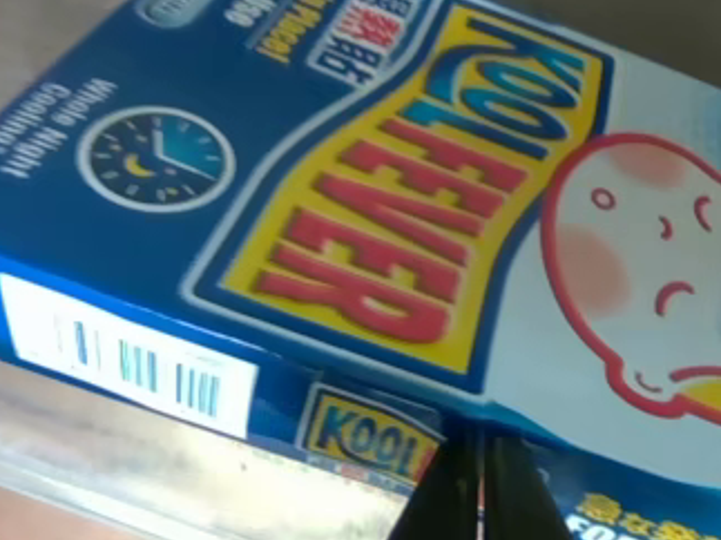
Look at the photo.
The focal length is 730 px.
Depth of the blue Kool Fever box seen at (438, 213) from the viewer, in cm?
10.9 cm, roughly.
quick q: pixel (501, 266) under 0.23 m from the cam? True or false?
true
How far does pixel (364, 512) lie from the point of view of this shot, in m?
Close to 0.205 m.
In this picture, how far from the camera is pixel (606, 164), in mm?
Roughly 123 mm from the viewpoint.
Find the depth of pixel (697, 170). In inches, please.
Close to 5.0 in.
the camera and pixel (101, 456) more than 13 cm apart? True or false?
true
